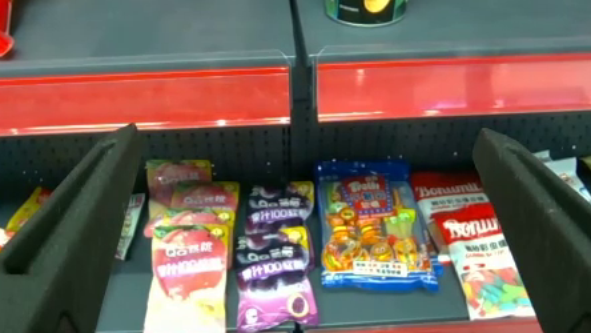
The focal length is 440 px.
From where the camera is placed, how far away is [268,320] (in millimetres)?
579

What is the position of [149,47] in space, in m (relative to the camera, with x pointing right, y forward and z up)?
(-0.106, 0.309, 0.086)

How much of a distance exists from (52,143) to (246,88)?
0.539m

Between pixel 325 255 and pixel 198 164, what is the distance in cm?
27.6

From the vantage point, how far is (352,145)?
0.754 m

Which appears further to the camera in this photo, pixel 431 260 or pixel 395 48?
pixel 431 260

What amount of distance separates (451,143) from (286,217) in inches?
12.71

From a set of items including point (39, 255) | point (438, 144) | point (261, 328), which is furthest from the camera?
point (438, 144)

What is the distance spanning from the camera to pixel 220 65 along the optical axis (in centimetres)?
29.4

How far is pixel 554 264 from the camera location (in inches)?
3.60

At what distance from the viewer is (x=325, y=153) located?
0.761m

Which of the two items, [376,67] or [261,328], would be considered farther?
[261,328]

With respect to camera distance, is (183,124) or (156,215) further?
(156,215)

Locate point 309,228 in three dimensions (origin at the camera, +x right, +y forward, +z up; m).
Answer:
(0.022, 0.693, -0.099)

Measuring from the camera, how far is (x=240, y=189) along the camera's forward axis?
0.754 metres

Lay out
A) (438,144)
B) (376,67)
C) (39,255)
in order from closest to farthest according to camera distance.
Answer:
(39,255) < (376,67) < (438,144)

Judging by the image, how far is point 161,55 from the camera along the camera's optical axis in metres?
0.298

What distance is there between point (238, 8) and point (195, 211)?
0.407m

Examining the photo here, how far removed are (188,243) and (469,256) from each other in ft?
1.335

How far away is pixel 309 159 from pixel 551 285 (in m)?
0.674

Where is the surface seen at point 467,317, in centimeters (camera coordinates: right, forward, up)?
(23.4, 59.9, -20.6)

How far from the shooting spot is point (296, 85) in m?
0.310

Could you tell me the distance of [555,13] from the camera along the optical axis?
340 mm
